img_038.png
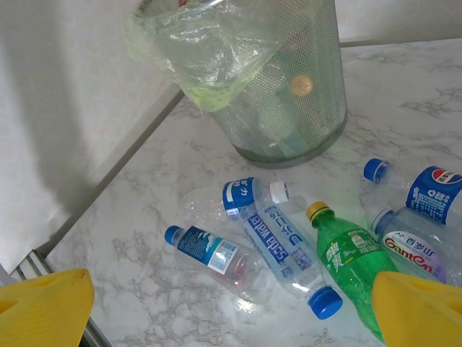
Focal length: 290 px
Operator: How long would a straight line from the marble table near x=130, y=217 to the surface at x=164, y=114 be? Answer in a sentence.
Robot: The distance is about 35.2 cm.
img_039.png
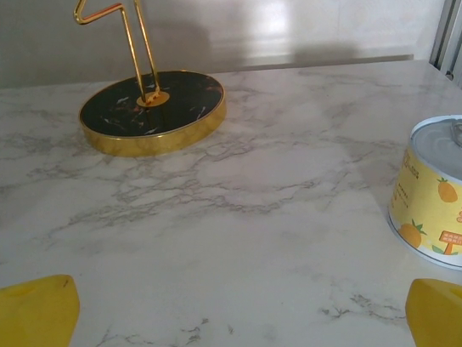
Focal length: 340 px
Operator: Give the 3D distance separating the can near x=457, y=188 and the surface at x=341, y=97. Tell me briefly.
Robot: Looks like 22.4 cm.
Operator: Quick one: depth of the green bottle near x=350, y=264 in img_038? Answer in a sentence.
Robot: The camera is 28.3 cm from the green bottle near x=350, y=264 in img_038.
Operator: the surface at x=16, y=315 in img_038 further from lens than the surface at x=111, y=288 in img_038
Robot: no
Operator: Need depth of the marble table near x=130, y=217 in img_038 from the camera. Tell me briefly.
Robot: Around 58.1 cm.
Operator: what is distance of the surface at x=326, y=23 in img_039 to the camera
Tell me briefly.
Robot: Depth: 43.8 cm.
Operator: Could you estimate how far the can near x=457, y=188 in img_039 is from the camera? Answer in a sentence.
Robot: It's 16.8 cm away.
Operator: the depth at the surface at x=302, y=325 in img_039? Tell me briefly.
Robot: 17.8 cm or so.
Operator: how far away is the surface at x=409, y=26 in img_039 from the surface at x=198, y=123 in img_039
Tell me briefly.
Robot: Just about 33.6 cm.
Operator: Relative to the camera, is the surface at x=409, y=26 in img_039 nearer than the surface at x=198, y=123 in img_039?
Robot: no
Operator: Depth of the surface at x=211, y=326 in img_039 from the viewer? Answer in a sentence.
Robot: It's 18.3 cm away.
